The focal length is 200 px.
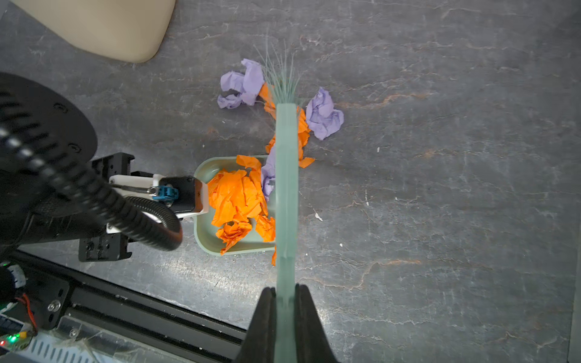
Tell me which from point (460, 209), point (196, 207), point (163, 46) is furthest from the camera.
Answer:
point (163, 46)

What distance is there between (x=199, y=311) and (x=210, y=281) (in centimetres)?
4.4

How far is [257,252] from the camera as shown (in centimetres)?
32.9

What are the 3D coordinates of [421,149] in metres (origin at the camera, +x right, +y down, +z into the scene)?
(0.235, -0.051, 0.348)

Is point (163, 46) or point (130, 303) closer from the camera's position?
point (130, 303)

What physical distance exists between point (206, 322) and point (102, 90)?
0.424 m

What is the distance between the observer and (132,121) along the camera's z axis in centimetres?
36.5

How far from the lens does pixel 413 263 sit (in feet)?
1.058

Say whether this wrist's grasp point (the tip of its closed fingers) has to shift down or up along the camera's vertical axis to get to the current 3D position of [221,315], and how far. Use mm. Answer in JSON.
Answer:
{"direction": "down", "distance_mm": 146}

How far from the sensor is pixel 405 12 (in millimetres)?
384

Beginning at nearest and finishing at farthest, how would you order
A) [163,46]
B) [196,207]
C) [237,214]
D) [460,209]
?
[196,207] < [237,214] < [460,209] < [163,46]

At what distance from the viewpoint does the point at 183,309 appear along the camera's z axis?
320mm

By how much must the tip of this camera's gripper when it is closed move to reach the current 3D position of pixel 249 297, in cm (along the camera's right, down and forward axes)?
(-5.4, 12.2, 22.6)

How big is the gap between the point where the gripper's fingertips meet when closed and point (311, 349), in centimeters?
3.6

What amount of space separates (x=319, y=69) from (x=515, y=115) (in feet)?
1.144

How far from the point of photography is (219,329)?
1.030ft

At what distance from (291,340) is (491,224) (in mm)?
419

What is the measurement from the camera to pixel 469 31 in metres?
0.377

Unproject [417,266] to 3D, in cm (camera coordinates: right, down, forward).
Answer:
(21.1, 12.8, 32.2)

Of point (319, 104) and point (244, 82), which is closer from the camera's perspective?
point (244, 82)

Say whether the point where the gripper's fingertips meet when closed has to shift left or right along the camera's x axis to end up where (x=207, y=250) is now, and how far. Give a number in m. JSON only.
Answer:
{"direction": "left", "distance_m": 0.109}

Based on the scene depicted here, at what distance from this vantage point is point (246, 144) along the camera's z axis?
355 mm

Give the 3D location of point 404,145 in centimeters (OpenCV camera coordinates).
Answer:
(20.8, -5.6, 34.9)

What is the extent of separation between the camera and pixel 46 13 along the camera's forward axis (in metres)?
0.283

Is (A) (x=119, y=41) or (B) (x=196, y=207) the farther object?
(A) (x=119, y=41)

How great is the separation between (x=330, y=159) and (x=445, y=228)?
212mm

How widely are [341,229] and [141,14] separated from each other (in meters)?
0.453
